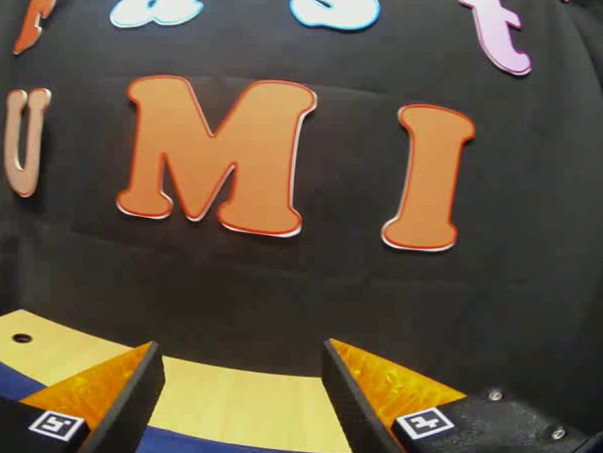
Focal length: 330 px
Q1. Of the two, the point at (x=414, y=391) and the point at (x=65, y=275), which one is farther back?
A1. The point at (x=65, y=275).

Q2. What distance is the point at (x=128, y=139) from the camera at?
A2. About 55.3 centimetres.

Q3. What distance separates the point at (x=59, y=163) from the camera?
A3. About 54.7 centimetres.

Q4. Estimate depth: the point at (x=451, y=41).
A4. About 54.8 centimetres.

